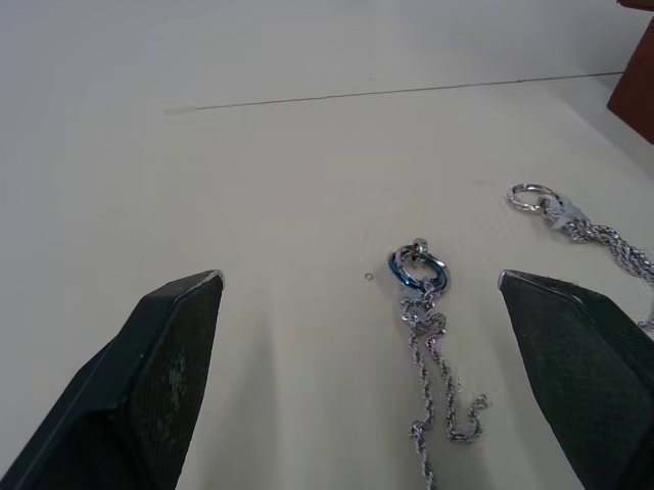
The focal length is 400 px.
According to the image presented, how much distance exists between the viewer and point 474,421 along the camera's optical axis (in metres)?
0.117

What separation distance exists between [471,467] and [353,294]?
0.215 feet

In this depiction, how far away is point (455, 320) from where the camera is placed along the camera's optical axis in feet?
0.461

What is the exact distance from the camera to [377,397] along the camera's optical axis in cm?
12.4

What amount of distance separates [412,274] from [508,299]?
0.169 ft

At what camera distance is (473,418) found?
11.8cm

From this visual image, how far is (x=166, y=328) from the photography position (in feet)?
0.223

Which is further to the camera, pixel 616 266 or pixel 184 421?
pixel 616 266

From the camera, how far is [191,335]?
0.260ft

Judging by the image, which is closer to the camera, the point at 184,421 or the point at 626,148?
the point at 184,421

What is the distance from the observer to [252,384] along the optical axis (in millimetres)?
127

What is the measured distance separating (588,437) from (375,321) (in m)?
0.079

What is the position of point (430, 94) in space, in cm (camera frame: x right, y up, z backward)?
(6.2, 9.0, -23.9)

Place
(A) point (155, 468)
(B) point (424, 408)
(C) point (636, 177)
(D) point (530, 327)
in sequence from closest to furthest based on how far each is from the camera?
(A) point (155, 468) < (D) point (530, 327) < (B) point (424, 408) < (C) point (636, 177)

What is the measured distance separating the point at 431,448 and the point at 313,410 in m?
0.036

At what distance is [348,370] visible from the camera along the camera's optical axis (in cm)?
13.0

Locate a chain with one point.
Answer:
(436, 323)

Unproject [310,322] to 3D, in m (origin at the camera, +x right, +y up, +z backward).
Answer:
(-0.006, -0.027, -0.142)
